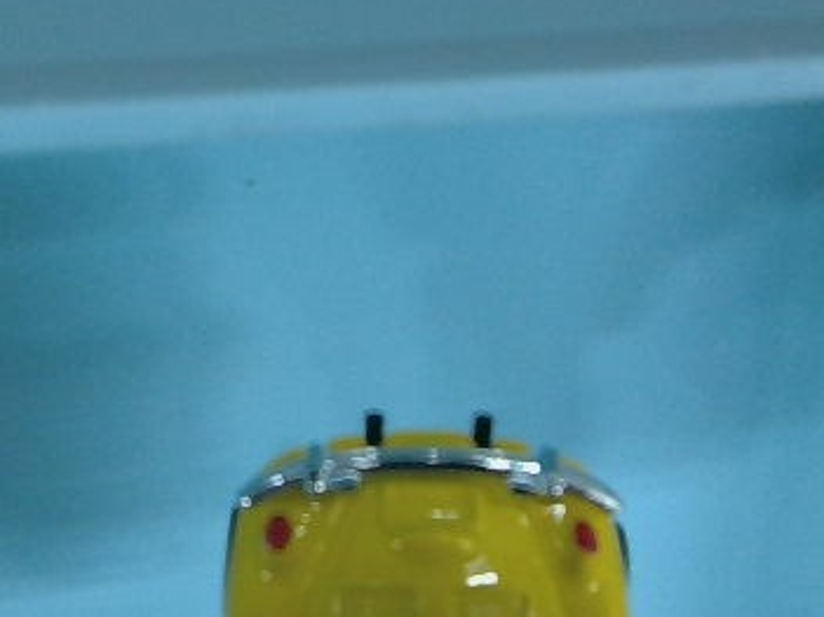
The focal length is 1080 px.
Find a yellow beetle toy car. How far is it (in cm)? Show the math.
Pixel: (426, 585)
Endpoints: (228, 575), (627, 575)
Size in the image = 627 - 228 = 399 px
Physical size ~ 4.3 cm
Depth = focal length * physical size / size in the image = 1080 * 4.3 / 399 = 11.6 cm
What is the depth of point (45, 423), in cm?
21.3
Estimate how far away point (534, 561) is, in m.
0.11
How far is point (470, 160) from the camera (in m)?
0.20
